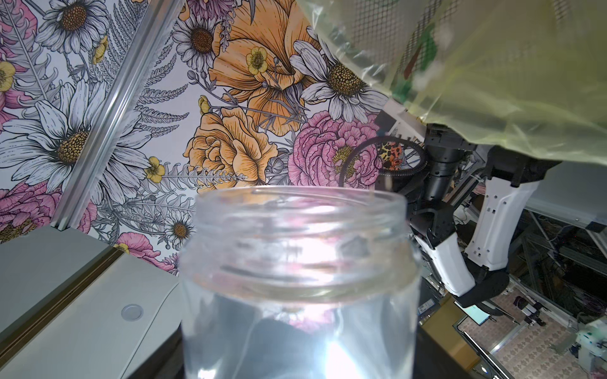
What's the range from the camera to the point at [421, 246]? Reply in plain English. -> The depth is 0.437 m.
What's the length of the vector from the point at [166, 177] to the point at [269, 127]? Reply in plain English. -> Around 0.329 m.
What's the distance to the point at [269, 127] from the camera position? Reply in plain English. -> Depth: 0.618 m.
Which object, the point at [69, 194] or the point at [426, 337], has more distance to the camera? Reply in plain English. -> The point at [69, 194] is the farther one.
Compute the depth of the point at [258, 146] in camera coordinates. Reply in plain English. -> Roughly 0.629 m from the viewpoint.
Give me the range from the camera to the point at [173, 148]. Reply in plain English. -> 0.602 m, roughly.
